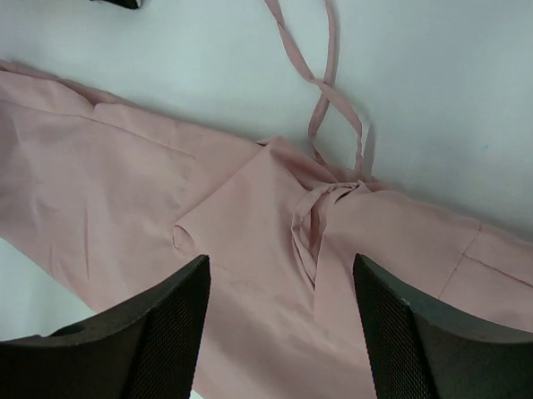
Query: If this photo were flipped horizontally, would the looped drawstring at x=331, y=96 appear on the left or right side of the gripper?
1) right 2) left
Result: 2
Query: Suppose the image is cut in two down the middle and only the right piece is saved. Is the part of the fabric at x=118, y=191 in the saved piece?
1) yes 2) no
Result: 2
